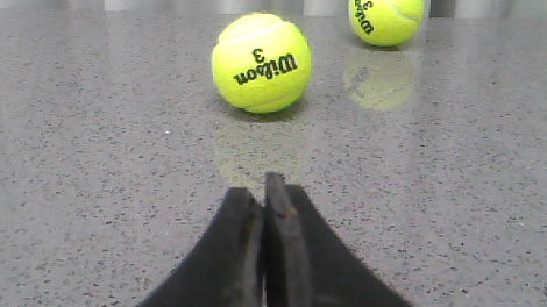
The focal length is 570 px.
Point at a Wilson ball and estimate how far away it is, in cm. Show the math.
Location: (261, 63)
Edge pixels: (212, 63), (312, 63)
Size in pixels = 312 - 212 = 100 px
True size ≈ 6.8 cm
Distance = focal length × true size / size in pixels = 570 × 6.8 / 100 = 38.8 cm
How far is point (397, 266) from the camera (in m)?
0.251
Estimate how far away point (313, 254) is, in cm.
8.8
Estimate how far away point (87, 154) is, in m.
0.348
